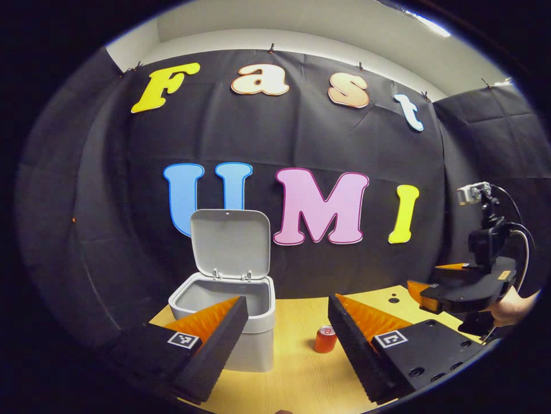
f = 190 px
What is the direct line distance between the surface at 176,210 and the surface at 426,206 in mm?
1103
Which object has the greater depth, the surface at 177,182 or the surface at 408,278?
surface at 408,278
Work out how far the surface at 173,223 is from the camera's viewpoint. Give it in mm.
635
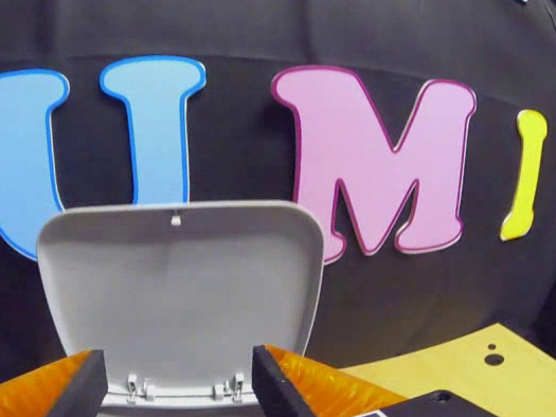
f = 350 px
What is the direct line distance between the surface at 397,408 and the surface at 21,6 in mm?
538
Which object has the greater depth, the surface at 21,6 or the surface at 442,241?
surface at 442,241
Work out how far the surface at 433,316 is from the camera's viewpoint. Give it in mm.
626
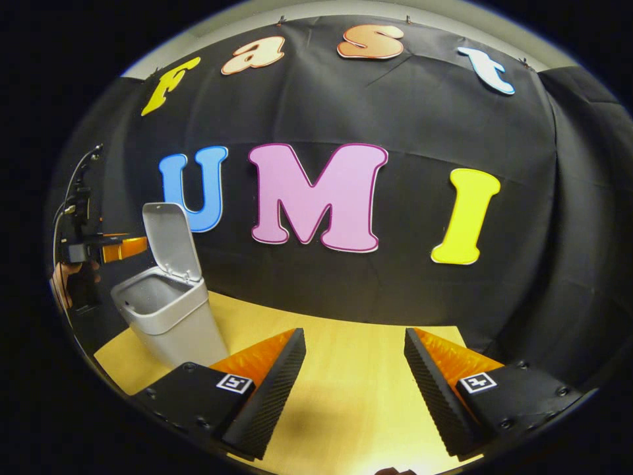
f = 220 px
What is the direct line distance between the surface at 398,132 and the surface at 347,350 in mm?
714
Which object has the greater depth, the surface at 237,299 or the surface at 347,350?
surface at 237,299
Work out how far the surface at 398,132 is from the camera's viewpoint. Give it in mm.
413
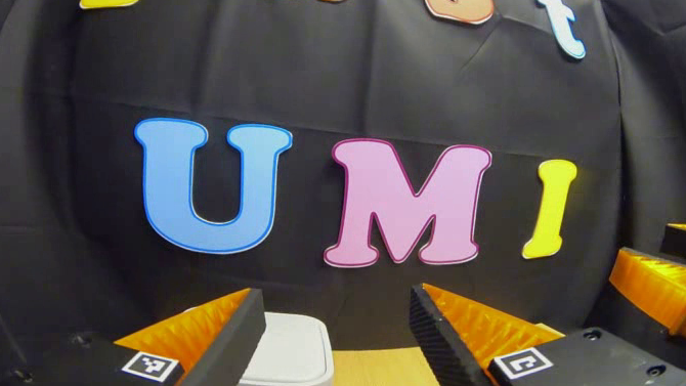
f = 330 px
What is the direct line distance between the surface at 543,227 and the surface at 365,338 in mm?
550
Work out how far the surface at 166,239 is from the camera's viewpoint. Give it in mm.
640
